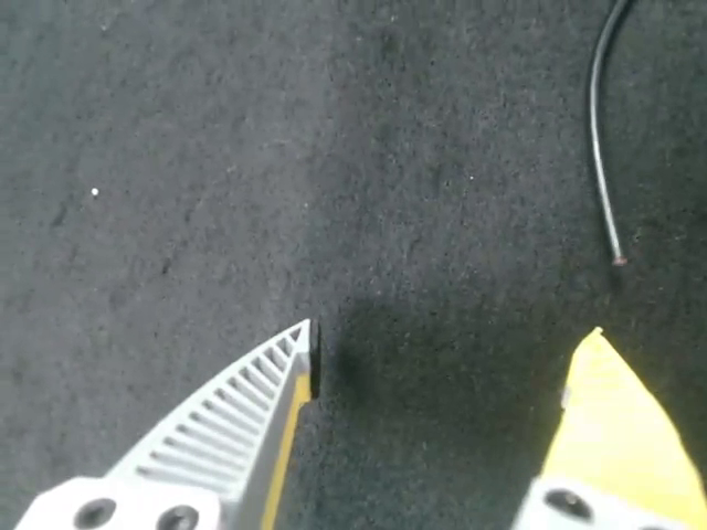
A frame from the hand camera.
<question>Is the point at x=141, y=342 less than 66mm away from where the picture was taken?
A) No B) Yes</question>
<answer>A</answer>
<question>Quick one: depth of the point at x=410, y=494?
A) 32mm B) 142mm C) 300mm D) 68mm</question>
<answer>B</answer>
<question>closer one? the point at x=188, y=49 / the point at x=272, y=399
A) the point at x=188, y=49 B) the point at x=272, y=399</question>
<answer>B</answer>
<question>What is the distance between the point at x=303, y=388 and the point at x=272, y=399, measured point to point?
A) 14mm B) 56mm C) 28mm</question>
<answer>A</answer>
